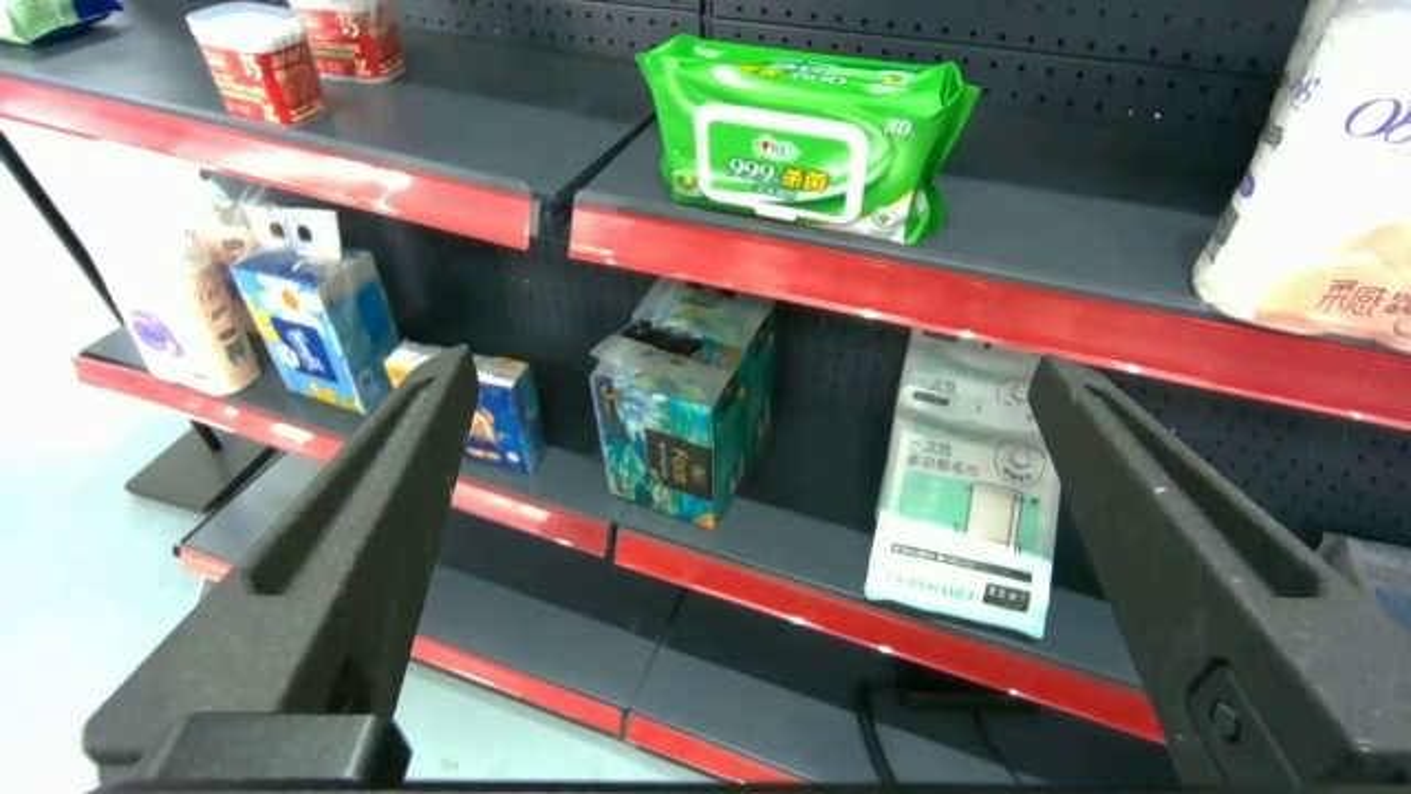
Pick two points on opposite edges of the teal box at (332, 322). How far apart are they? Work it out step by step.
Real span ≈ 14.9 cm
Opposite edges: (270, 352), (384, 298)
Span in pixels = √((384 − 270)² + (352 − 298)²) = 126 px
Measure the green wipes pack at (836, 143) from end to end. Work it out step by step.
Real span ≈ 18.7 cm
Opposite edges: (659, 124), (946, 156)
Span in pixels = √((946 − 659)² + (156 − 124)²) = 289 px
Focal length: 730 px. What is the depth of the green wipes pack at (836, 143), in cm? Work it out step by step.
Distance from the camera = focal length × real span / span in pixels = 730 × 18.7 / 289 = 47.2 cm
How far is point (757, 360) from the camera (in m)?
0.76
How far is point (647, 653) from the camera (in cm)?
104.3
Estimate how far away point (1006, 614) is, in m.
0.70
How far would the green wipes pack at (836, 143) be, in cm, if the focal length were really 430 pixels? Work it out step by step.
Distance from the camera = focal length × real span / span in pixels = 430 × 18.7 / 289 = 27.8 cm
